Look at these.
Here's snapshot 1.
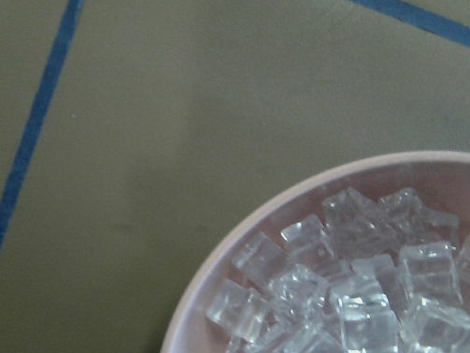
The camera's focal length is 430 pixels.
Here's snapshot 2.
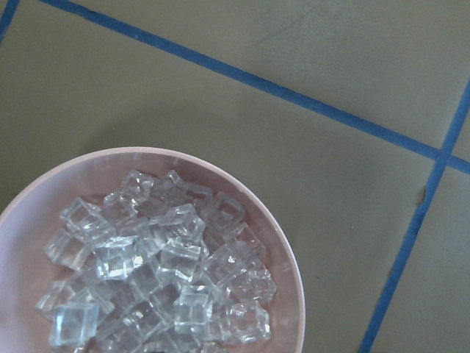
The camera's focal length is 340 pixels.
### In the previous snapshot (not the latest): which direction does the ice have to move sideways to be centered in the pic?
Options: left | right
left

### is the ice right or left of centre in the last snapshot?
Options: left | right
left

